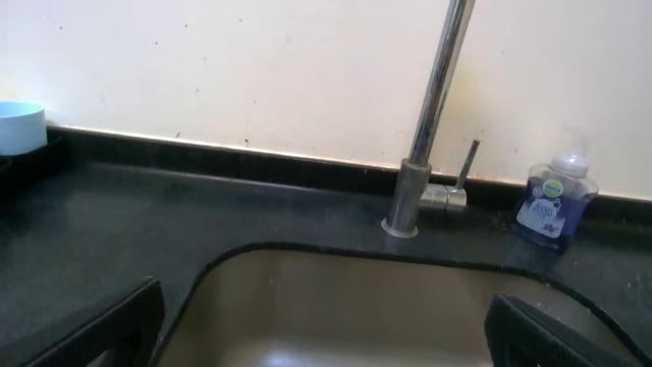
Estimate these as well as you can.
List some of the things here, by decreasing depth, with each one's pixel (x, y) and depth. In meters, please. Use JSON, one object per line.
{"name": "purple soap bottle", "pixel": [556, 195], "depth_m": 0.431}
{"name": "light blue bowl", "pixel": [22, 128], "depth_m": 0.411}
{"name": "black tray", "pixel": [17, 173], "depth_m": 0.409}
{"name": "chrome faucet", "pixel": [413, 192], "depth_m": 0.397}
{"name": "kitchen sink", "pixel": [270, 308], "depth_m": 0.390}

